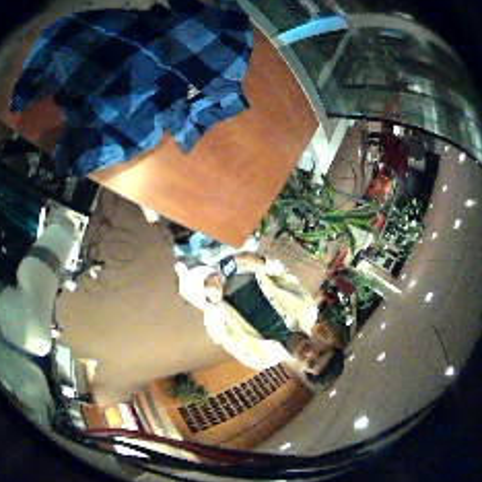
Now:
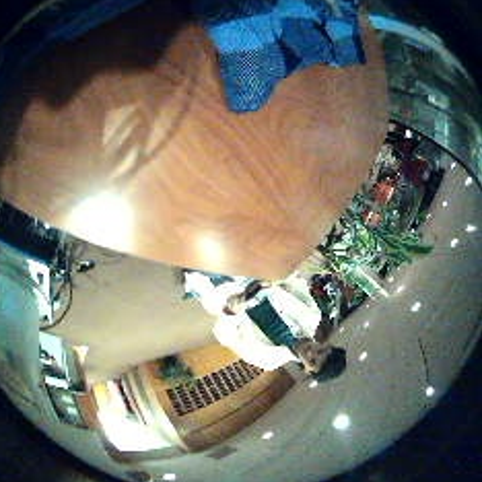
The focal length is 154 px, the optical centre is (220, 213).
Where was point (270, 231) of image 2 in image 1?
[198, 197]
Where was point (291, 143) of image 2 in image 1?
[192, 152]
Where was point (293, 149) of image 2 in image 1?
[194, 155]
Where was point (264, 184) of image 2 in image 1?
[183, 171]
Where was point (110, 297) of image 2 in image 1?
[119, 305]
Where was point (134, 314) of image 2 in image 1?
[142, 324]
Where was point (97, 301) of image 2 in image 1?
[107, 309]
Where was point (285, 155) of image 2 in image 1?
[190, 158]
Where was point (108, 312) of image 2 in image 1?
[117, 321]
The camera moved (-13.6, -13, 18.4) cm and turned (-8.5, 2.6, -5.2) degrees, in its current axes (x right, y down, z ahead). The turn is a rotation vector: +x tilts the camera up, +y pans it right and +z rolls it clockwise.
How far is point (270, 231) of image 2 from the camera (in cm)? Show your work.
Match in image 1: (198, 197)
Lens distortion: small
Without the rotation = (198, 197) rotated by (8.5, -2.6, 5.2) degrees = (193, 171)
Parallax in x = 193 - 270 = -77 px
Pixels from centre = 193 - 220 = -27 px
Depth = (focal length * move right - pixels from centre * move ahead) / parallax = (154 * (-13.6) - (-27) * 18.4) / (-77) = (-2094.4 - (-496.8)) / (-77) = -1597.6 / (-77) = 20.7 cm
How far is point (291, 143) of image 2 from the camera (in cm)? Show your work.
Match in image 1: (192, 152)
Lens distortion: too large to triangulate
Estimated depth ≈ 13.5 cm
